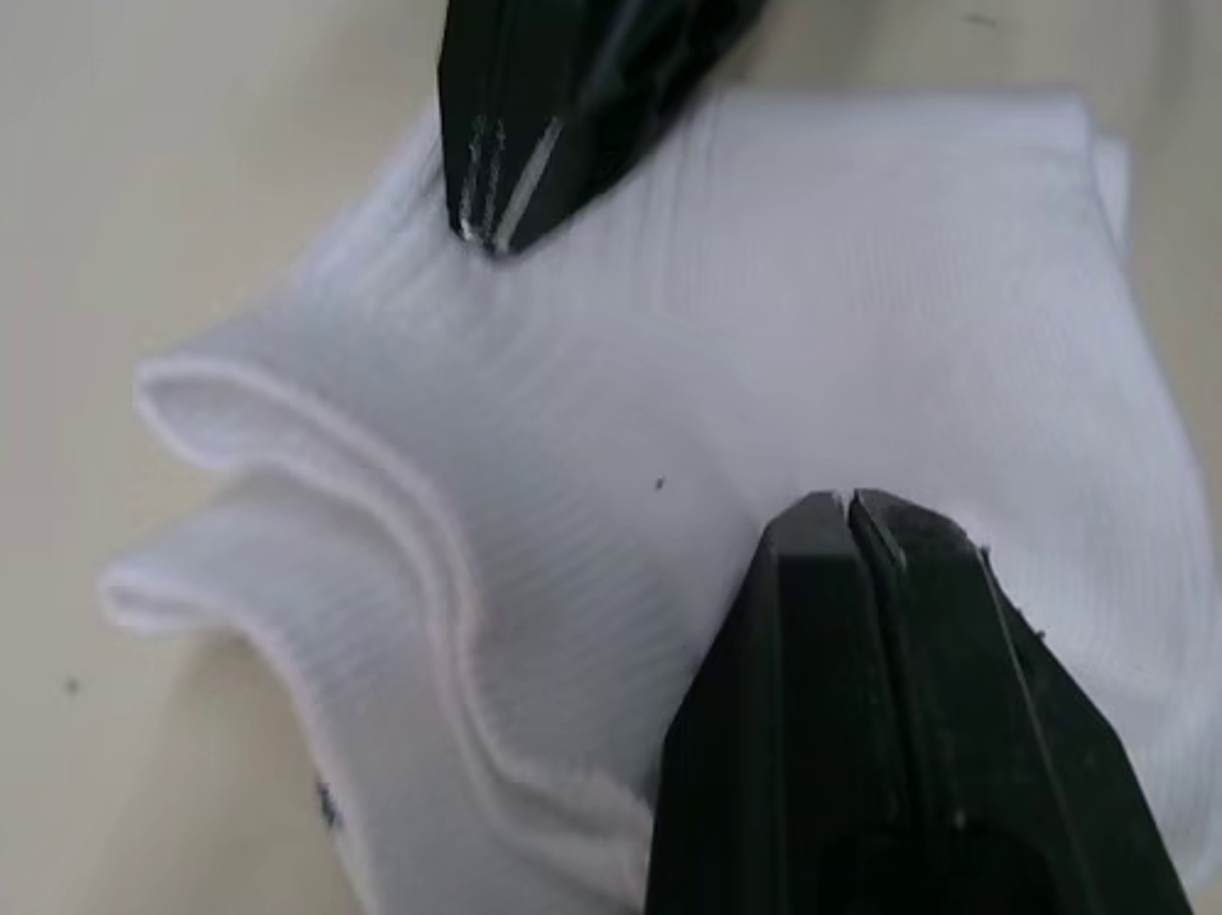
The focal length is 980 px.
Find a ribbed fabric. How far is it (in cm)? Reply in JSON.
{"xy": [528, 464], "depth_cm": 9.3}
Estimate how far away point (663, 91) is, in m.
0.110
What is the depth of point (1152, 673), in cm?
9.0
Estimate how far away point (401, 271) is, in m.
0.106
